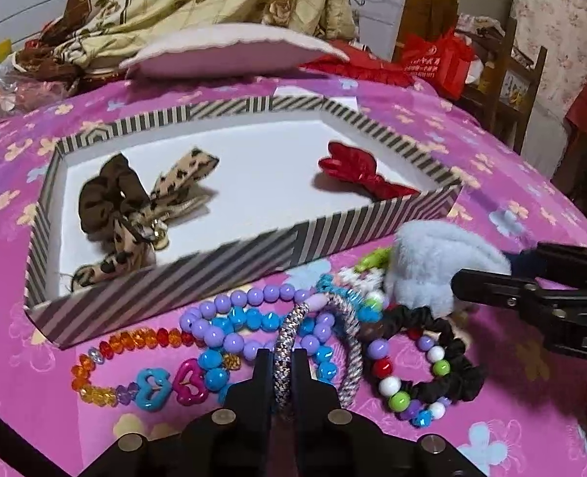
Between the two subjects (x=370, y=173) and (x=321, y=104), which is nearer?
(x=370, y=173)

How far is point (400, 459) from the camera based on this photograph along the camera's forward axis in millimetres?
59

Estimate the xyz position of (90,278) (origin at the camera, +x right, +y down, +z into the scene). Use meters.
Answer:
(-0.092, 0.015, 0.114)

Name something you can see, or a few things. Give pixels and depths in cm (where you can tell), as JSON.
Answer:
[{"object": "speckled braided band", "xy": [287, 344]}, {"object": "striped box", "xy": [194, 264], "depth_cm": 13.7}]

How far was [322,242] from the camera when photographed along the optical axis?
181 millimetres

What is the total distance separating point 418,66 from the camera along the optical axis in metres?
1.114

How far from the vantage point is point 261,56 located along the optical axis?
0.493 metres

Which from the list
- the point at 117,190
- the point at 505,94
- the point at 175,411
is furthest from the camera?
the point at 505,94

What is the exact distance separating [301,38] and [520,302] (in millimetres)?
579

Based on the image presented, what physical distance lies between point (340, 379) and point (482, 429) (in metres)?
0.091

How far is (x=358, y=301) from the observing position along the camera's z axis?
16.0cm

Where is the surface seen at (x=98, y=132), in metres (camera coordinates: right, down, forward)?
(-0.197, -0.117, 0.251)

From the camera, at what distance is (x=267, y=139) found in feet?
1.059

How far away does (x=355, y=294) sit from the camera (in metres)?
0.163

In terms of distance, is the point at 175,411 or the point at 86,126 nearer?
the point at 175,411

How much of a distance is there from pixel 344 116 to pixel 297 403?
0.347 metres

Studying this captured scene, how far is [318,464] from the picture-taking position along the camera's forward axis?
60 mm

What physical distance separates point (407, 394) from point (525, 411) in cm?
10.1
